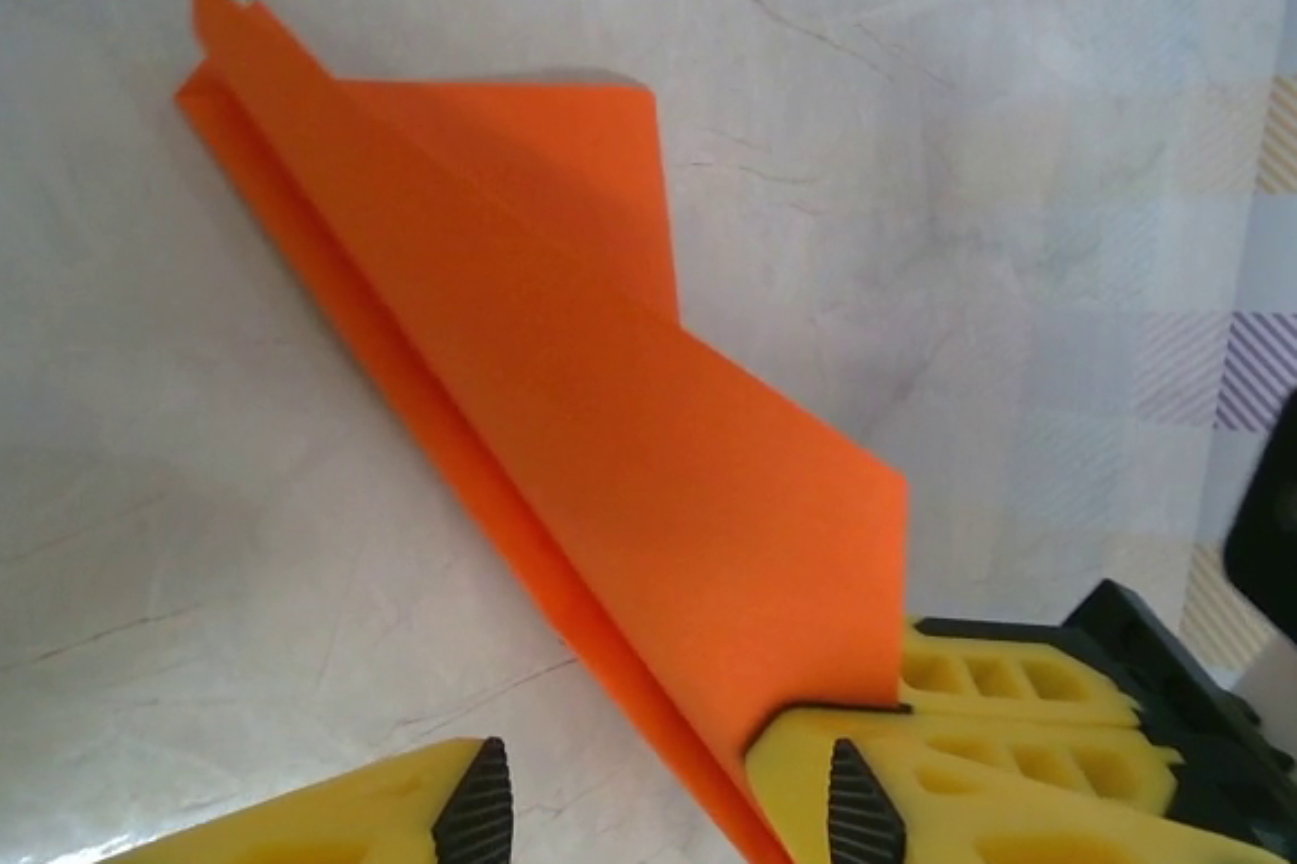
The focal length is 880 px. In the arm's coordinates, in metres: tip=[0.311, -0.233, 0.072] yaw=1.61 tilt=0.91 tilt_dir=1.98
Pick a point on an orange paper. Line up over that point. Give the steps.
Orange paper: pixel (706, 539)
Where the gripper would land: (380, 657)
Gap right in the image ≈ 0.028 m
Gap up in the image ≈ 0.018 m
Image right, in the arm's axes = (cos(yaw), sin(yaw)) = (cos(1.61), sin(1.61)) = (-0.039, 0.999)
Image up, in the arm's axes = (-sin(yaw), cos(yaw)) = (-0.999, -0.039)
Move = gap right · image right + gap up · image up = 0.028 · (-0.039, 0.999) + 0.018 · (-0.999, -0.039) = (-0.019, 0.027) m
Goal = tip + move = (0.311, -0.233) + (-0.019, 0.027) = (0.292, -0.206) m
Length of the move = √((-0.019)² + 0.027²) = 0.033 m
Lined up already (within 0.02 m)? 0.033 ≥ 0.02, so no
